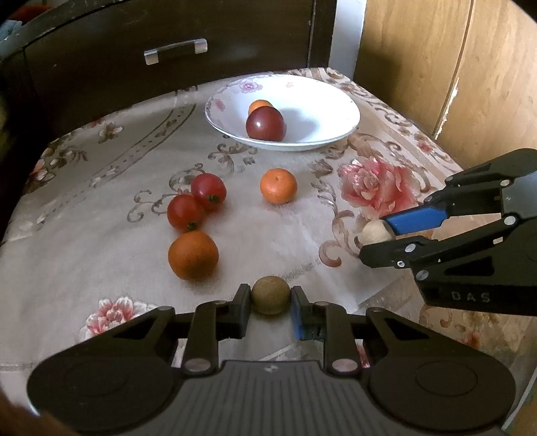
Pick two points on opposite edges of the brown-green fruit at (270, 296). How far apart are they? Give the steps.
Real span ~ 2.5 cm
Opposite edges: (270, 275), (270, 317)
Span in the image = 317 - 275 = 42 px
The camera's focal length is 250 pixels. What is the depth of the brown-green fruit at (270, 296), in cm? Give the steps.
Depth = focal length * real span / span in the image = 250 * 2.5 / 42 = 14.9 cm
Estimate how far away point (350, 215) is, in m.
0.200
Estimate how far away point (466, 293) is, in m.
0.082
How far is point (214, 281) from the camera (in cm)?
16.5
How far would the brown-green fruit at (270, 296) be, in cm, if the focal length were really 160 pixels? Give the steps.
Depth = focal length * real span / span in the image = 160 * 2.5 / 42 = 9.5 cm
